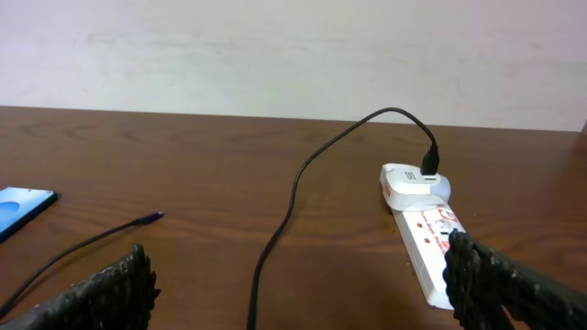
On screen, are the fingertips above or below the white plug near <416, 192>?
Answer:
below
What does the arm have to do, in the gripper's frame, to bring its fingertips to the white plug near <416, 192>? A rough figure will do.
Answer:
right 14 cm / down 9 cm / forward 21 cm
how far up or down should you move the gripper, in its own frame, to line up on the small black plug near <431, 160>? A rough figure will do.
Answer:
down 6 cm
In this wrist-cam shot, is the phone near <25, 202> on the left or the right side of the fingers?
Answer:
left
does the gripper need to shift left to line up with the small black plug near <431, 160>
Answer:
nope
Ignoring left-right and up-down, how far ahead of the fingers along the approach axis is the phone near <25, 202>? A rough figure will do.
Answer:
23 cm
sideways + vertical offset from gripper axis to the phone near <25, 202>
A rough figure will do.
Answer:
left 32 cm / down 12 cm
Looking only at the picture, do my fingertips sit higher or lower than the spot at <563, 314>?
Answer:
higher
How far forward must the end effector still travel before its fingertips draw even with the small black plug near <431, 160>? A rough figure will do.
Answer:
23 cm
